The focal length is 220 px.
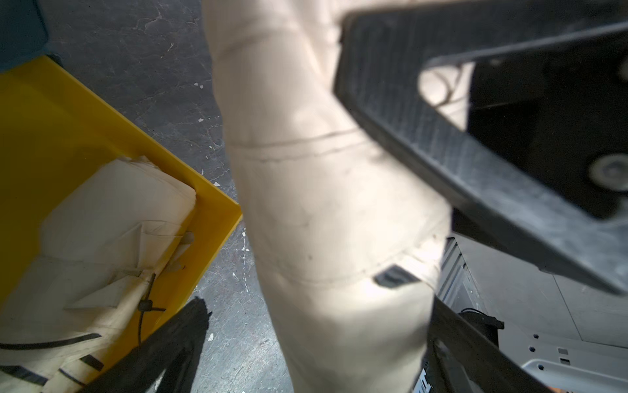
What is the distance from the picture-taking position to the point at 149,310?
5.87 inches

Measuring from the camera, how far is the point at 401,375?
2.90 inches

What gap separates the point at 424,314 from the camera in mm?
68

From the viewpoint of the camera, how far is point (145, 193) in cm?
14.8

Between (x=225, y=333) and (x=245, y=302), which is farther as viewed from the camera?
(x=245, y=302)

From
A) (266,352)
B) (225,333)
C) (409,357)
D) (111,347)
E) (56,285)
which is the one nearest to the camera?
(409,357)

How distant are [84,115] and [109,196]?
7.3 centimetres

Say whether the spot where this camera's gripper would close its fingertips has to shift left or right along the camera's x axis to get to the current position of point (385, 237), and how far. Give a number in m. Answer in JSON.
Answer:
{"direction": "right", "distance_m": 0.017}

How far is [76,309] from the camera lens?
119mm

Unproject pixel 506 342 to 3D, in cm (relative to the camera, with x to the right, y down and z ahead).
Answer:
(27.3, 20.4, 30.9)

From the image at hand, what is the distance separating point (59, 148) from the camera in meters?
0.169

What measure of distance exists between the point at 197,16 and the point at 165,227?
0.352 m

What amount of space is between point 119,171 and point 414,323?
7.07 inches

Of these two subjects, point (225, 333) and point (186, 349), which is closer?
point (186, 349)

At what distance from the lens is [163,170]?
178 mm

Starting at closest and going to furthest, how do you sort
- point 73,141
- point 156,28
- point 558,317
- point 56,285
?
point 56,285 → point 73,141 → point 156,28 → point 558,317

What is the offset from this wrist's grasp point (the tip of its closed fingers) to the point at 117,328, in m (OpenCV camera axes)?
(-0.121, 0.031, 0.040)

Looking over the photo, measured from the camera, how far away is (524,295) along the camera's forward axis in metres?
0.583

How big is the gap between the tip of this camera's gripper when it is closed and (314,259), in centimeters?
5.3

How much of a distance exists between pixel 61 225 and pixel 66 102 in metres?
0.091

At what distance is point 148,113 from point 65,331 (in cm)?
23.5

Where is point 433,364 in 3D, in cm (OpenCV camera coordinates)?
(4.7, 6.4, 8.5)

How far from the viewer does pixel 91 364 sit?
13.0 cm

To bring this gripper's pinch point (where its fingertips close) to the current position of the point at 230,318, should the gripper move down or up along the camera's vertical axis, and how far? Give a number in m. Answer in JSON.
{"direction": "down", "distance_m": 0.098}

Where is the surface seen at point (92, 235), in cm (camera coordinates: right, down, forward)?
(-12.9, 2.6, 12.8)

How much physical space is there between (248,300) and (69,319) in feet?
0.608

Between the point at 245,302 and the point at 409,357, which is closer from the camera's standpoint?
the point at 409,357
